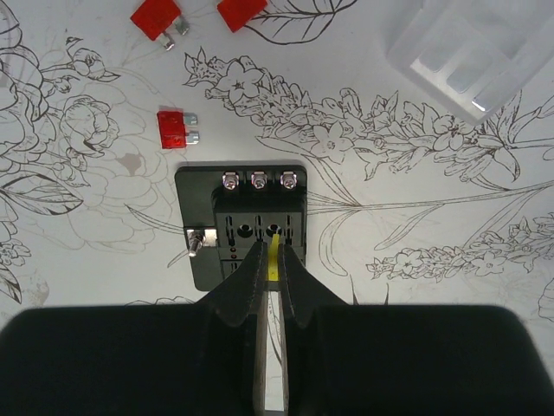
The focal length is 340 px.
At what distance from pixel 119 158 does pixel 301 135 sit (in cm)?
9.8

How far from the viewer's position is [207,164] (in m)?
0.18

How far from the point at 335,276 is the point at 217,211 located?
91 millimetres

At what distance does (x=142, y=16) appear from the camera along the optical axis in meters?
0.14

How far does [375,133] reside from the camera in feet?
0.56

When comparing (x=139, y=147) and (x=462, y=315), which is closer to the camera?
(x=462, y=315)

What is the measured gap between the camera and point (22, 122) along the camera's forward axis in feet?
0.56

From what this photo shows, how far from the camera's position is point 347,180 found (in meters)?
0.18

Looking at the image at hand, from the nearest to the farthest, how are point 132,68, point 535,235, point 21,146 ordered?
point 132,68 → point 21,146 → point 535,235

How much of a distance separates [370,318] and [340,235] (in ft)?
0.56

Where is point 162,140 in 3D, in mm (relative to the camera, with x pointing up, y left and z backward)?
(34, 58, -170)

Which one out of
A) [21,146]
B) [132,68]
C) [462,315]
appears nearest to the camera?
[462,315]

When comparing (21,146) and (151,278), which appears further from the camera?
(151,278)

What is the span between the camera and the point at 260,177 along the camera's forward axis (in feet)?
0.58

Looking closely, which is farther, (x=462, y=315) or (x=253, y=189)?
(x=253, y=189)

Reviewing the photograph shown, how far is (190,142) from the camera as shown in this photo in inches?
6.84

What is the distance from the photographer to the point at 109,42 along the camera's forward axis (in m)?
0.15

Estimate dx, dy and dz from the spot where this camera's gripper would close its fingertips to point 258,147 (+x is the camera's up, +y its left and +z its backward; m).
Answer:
(0.050, 0.004, -0.026)

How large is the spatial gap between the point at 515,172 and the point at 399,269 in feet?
0.28

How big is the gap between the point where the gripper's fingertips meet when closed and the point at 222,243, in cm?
4.0

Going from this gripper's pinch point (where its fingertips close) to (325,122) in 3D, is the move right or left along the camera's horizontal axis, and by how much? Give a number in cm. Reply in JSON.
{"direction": "right", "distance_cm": 3.0}

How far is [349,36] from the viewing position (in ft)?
0.49

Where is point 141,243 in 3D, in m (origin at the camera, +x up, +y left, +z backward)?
(-0.021, 0.084, -0.208)

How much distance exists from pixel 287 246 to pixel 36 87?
144 mm

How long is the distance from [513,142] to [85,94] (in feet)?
0.71

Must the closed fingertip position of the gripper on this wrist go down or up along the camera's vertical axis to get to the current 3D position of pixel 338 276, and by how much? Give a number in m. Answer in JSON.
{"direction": "down", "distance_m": 0.026}

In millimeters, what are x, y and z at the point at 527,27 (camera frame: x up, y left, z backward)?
(79, -109, -146)
